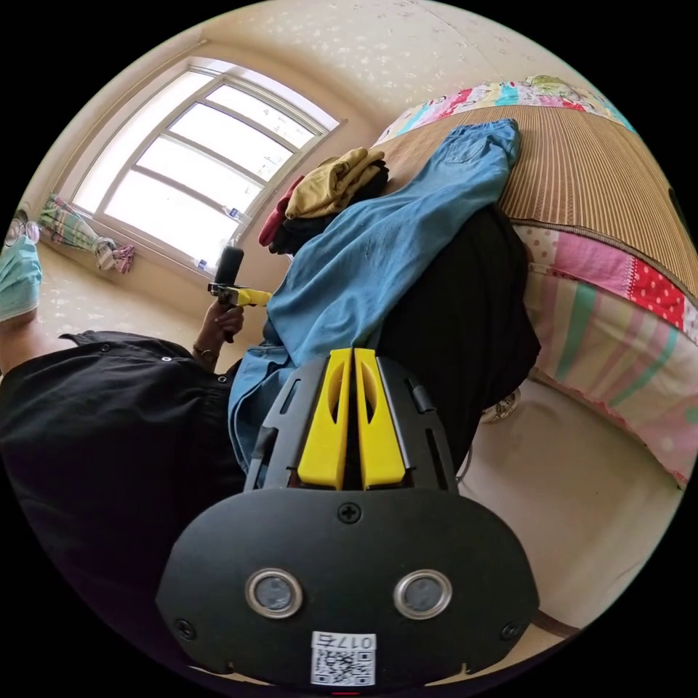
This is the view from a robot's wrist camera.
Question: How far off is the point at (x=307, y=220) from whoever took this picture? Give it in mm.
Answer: 534

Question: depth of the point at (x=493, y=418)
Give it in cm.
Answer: 49.7

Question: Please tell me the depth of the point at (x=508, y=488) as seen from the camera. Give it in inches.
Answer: 18.0

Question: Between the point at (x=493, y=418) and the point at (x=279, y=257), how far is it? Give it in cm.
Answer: 160.4

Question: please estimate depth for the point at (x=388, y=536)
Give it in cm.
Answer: 3.8

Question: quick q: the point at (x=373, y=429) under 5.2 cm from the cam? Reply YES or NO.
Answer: NO

